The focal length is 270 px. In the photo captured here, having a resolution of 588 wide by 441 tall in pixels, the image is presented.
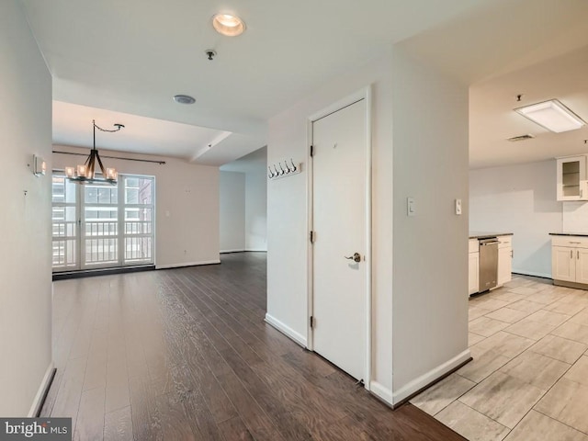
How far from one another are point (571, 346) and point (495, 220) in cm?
430

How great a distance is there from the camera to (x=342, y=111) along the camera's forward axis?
7.20ft

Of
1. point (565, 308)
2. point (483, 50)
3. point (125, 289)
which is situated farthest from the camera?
point (125, 289)

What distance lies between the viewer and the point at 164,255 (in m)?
6.53

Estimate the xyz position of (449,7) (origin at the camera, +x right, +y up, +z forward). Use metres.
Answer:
(0.83, 1.14, 1.44)

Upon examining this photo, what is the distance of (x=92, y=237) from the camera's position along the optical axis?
6.00 meters

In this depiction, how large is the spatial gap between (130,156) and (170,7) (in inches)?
220

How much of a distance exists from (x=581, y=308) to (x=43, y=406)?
598 cm

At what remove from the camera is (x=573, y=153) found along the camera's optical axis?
16.2 ft

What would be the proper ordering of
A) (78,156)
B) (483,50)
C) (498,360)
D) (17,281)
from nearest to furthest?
(17,281), (483,50), (498,360), (78,156)

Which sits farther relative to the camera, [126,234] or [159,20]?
[126,234]

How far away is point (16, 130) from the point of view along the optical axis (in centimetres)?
140

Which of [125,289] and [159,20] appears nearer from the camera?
[159,20]

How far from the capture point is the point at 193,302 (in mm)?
3961

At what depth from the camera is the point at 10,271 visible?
132 cm

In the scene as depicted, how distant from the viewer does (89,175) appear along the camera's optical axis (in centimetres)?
408

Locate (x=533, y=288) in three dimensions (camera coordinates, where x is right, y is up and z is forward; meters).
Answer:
(4.22, -1.21, 4.77)

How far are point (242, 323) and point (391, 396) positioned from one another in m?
1.88

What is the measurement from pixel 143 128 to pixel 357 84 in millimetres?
3751

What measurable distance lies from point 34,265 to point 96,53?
58.6 inches

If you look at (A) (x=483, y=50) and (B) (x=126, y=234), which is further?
(B) (x=126, y=234)

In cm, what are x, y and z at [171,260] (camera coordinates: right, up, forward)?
(-301, -98, 662)

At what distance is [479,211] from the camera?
6.53 metres
